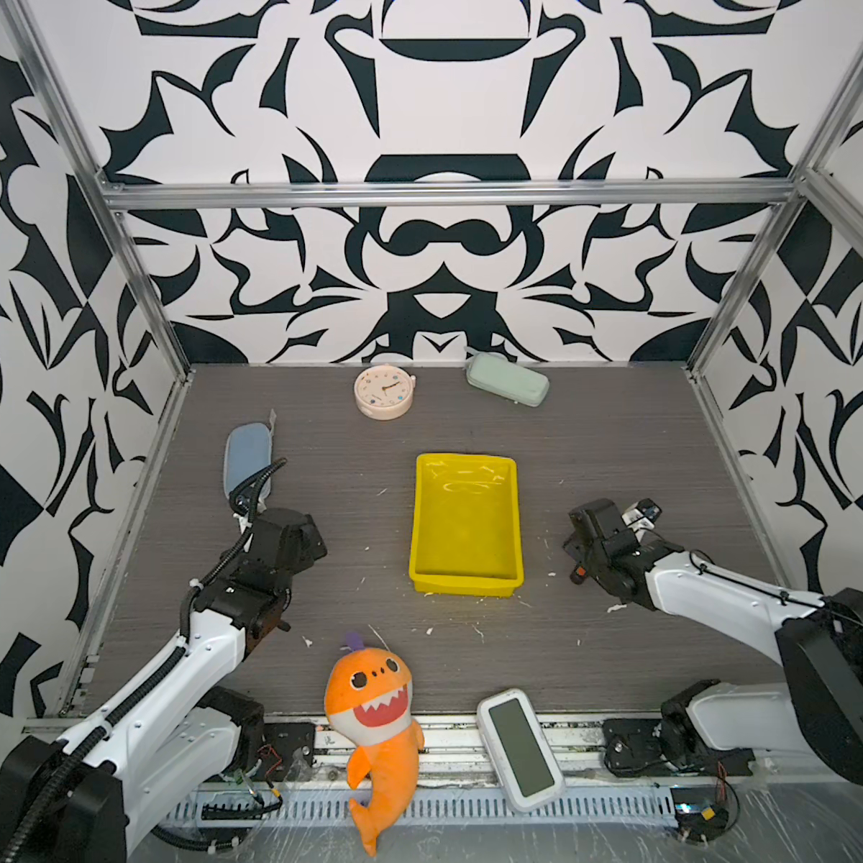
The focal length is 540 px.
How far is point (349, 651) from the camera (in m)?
0.781
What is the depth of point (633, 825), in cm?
70.1
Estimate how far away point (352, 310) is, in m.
1.170
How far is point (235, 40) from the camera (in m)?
0.786
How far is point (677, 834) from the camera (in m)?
0.696
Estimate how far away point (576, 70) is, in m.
0.821
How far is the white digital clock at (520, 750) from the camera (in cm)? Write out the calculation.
Real size ≈ 7.8 cm
Edge pixels: (493, 761), (547, 740)
Size in pixels = √((547 − 493)² + (761 − 740)²) = 58 px
Depth = focal length × real size ÷ size in pixels = 540 × 7.8 ÷ 58 = 72.6 cm
